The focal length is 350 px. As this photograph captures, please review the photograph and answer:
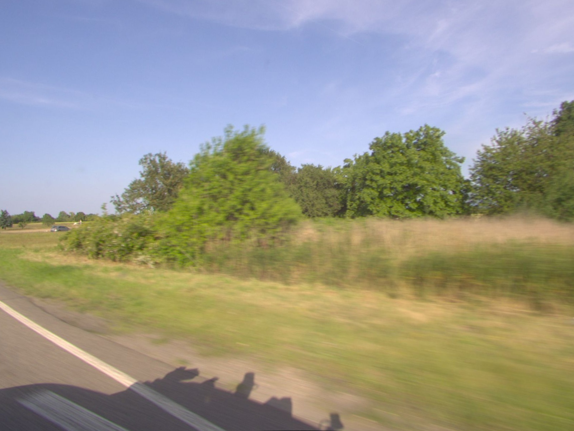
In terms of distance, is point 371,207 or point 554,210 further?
point 371,207

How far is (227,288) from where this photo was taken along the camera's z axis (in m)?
8.12

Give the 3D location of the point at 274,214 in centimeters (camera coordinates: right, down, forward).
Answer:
(-42, -3, 1212)

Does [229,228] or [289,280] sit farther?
[229,228]

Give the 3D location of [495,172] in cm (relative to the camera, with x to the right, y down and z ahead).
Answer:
(1864, -363, 3086)

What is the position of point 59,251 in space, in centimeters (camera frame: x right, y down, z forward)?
(-1174, 181, 1858)

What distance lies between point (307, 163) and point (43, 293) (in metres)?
42.9

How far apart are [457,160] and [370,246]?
3297 cm

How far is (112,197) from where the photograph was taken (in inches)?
1041

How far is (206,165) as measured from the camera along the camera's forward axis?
13184 mm

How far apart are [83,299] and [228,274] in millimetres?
3886

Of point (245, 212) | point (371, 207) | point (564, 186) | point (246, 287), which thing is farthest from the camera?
point (371, 207)

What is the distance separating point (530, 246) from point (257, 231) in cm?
769

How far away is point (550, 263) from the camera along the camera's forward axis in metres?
5.92

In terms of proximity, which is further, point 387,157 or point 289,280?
point 387,157

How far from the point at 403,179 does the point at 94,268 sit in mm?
29861

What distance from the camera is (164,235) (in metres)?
12.7

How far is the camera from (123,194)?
26.7 m

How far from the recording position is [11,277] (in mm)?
10071

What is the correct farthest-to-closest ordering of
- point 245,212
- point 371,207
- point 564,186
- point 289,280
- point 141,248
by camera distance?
point 371,207 → point 564,186 → point 141,248 → point 245,212 → point 289,280

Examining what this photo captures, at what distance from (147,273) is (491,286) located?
9.16 m

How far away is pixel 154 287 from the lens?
27.1 feet

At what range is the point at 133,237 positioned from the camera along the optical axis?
14.4 metres
